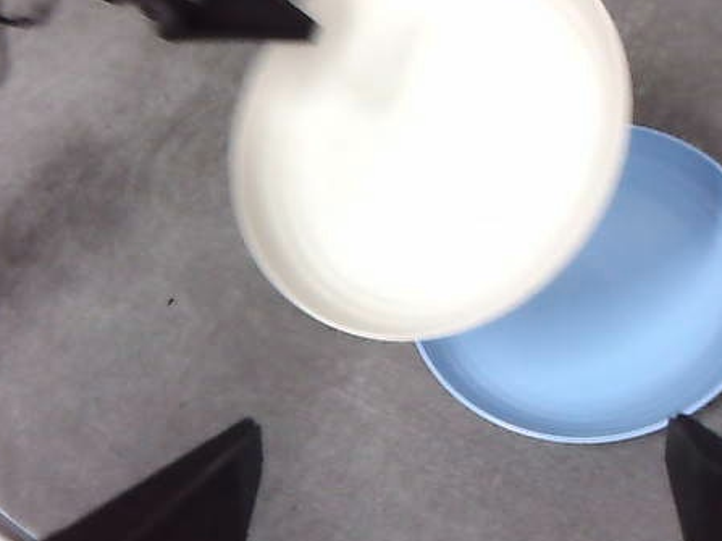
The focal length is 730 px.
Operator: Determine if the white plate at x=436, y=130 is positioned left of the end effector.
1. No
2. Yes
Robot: 2. Yes
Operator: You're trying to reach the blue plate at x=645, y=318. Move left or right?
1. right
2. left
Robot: 1. right
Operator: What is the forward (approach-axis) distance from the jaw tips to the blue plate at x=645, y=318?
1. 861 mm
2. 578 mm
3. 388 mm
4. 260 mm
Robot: 4. 260 mm
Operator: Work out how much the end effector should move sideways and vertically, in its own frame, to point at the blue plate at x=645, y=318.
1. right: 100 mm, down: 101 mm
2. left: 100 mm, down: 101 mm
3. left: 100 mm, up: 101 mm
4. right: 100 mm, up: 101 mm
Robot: 1. right: 100 mm, down: 101 mm
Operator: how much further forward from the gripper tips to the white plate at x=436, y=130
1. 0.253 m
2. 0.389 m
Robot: 1. 0.253 m
